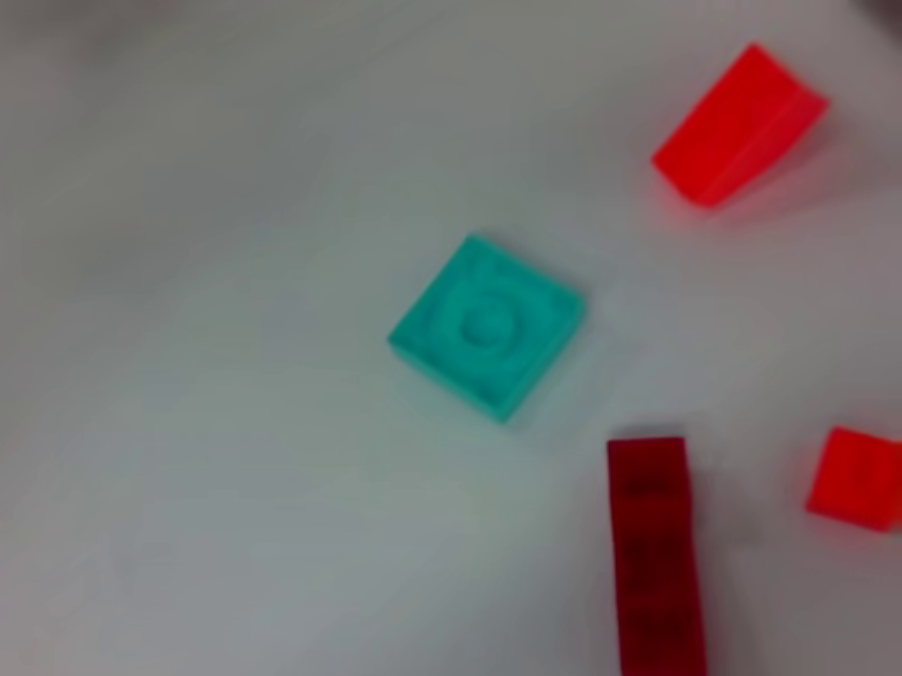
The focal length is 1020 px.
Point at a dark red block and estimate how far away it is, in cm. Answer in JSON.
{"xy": [657, 561], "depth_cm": 20.6}
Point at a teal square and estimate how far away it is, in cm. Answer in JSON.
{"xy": [487, 327], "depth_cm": 23.2}
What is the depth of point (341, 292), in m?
0.251
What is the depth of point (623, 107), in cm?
24.9
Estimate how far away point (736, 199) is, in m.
0.235
